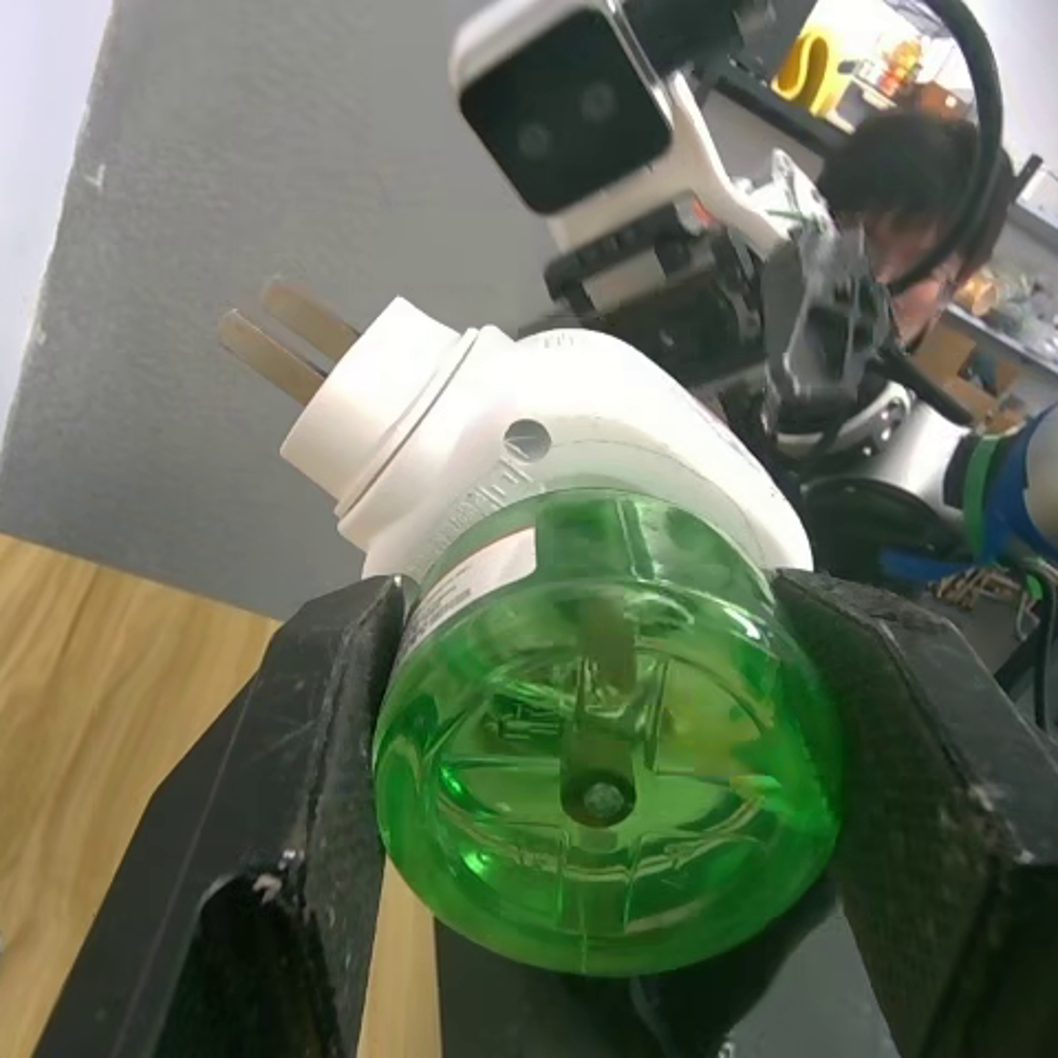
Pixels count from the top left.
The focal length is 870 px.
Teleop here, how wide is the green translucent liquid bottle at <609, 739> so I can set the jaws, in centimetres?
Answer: About 4.2 cm
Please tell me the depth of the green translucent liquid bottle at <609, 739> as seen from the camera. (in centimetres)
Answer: About 7.9 cm
